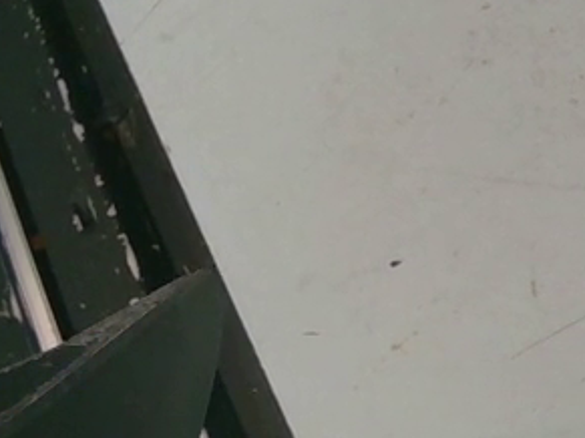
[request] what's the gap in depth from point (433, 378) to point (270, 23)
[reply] 0.076 m.
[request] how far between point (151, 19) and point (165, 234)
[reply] 0.108 m.
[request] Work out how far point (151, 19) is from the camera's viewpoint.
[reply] 0.444 m.
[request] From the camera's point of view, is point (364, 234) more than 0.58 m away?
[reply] Nope.
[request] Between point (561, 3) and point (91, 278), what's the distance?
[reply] 0.243 m.
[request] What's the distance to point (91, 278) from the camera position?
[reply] 0.420 m.
